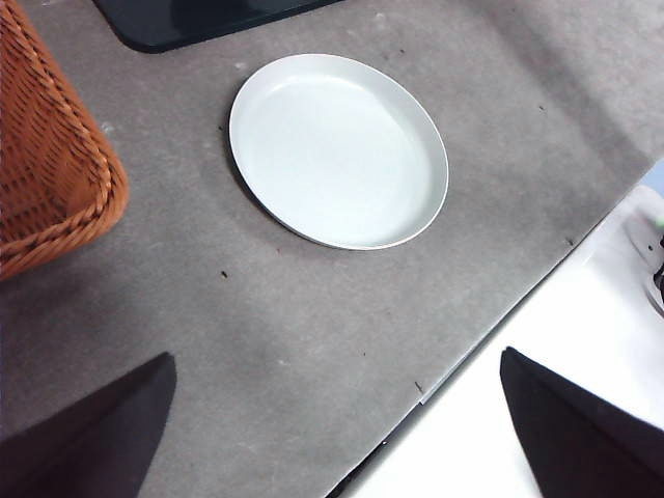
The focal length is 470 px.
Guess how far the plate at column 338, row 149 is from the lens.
Estimated at 0.398 metres.
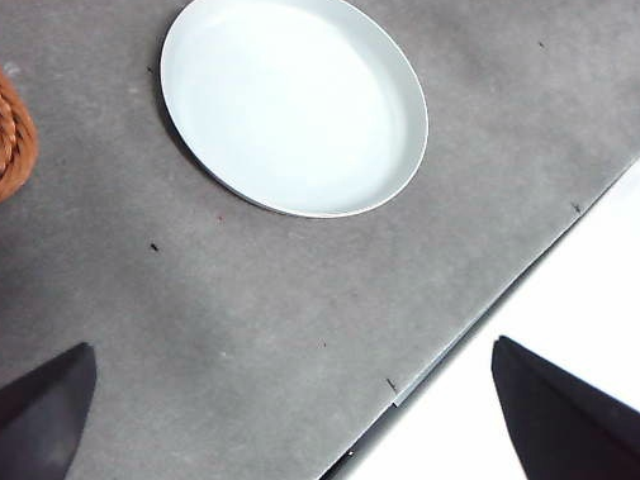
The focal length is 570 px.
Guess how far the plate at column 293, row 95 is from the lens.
Estimated at 0.394 metres.
